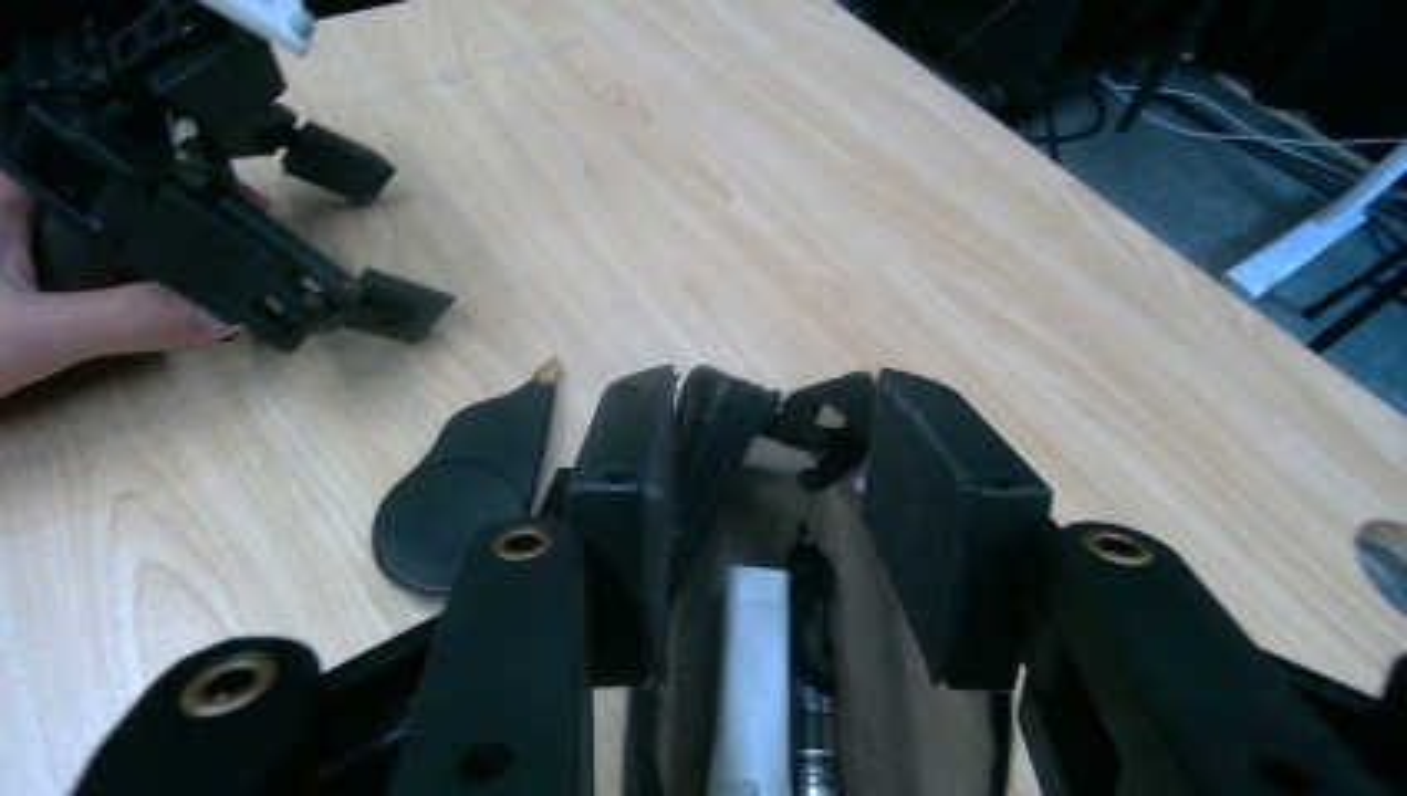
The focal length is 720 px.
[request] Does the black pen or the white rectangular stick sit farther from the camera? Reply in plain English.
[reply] That would be the black pen.
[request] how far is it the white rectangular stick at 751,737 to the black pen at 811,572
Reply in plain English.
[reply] Straight line: 0.061 meters.
